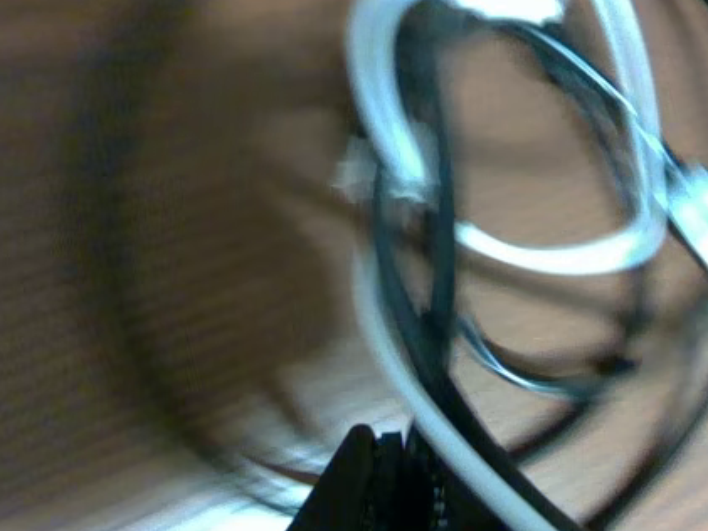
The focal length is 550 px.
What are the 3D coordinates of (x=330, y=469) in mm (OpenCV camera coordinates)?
(-3, 29, 77)

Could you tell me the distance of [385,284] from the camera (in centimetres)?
11.8

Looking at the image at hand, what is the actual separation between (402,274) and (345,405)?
0.03m

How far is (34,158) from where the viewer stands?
11.1cm

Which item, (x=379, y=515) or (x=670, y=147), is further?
(x=670, y=147)

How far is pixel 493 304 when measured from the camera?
134mm

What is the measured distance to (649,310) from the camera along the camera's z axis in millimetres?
146

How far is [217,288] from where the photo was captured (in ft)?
0.39

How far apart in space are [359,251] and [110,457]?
0.07m

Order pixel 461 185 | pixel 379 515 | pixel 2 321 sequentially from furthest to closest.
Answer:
pixel 461 185, pixel 2 321, pixel 379 515

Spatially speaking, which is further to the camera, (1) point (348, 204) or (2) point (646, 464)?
(2) point (646, 464)

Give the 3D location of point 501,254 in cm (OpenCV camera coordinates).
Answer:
(3.7, -0.3, 13.4)

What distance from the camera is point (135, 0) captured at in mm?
114

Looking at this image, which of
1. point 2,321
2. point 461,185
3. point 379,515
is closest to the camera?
point 379,515

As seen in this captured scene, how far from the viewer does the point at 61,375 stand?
0.368 ft

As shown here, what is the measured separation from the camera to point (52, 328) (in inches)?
4.41

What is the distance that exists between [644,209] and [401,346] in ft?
0.27

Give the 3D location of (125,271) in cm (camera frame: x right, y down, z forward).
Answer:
(-4.6, 0.1, 11.5)

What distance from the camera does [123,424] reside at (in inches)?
4.53

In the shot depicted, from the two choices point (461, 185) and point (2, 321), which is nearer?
point (2, 321)

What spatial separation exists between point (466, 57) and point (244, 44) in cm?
5.2

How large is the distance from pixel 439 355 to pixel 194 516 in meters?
0.06

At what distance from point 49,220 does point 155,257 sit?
0.067ft
